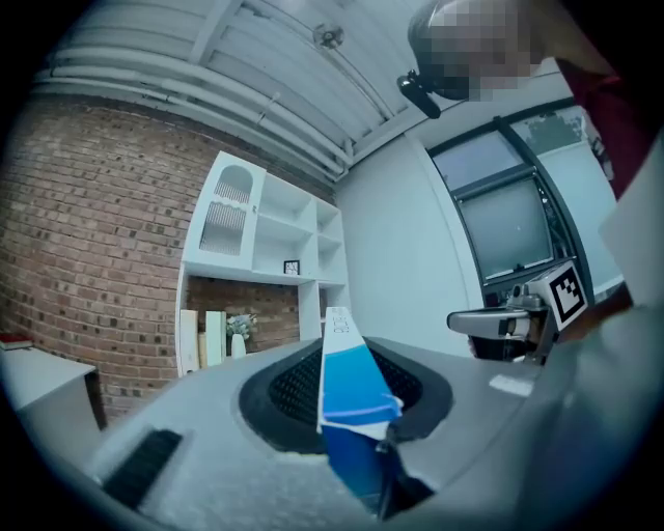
Query: closer one? pixel <439, 347> / pixel <299, 208>
Result: pixel <439, 347>
Query: Estimate depth: pixel <427, 282>. Report lengths in cm. Just the number.
Result: 102.5
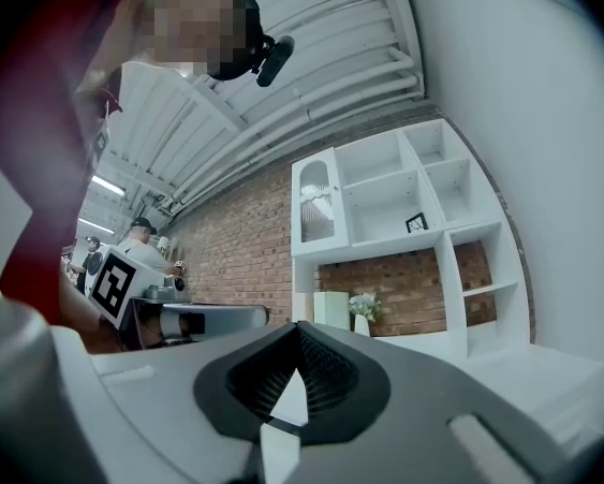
Query: closer one? pixel <398, 161> / pixel <392, 110>
Result: pixel <398, 161>
Query: Estimate depth: pixel <177, 217>. Report lengths in cm. Just the number.
Result: 287.7
